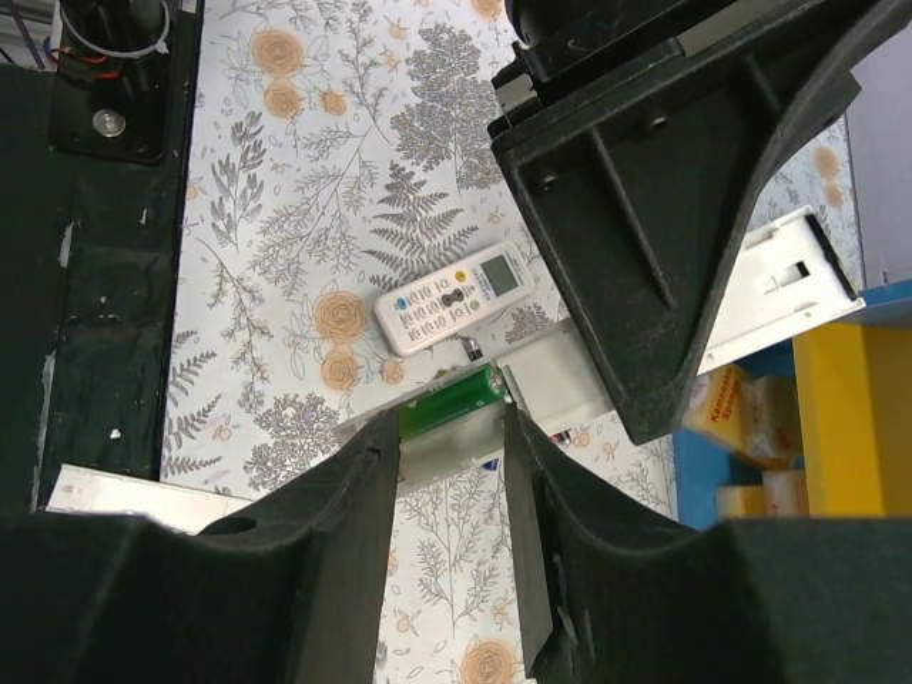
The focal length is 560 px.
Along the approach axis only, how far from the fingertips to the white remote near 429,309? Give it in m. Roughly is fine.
Estimated 0.21 m.

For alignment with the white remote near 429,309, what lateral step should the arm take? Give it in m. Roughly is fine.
Roughly 0.02 m left for the white remote near 429,309.

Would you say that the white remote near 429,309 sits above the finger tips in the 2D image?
Yes.

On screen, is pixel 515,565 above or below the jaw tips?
In the 2D image, pixel 515,565 is below the jaw tips.

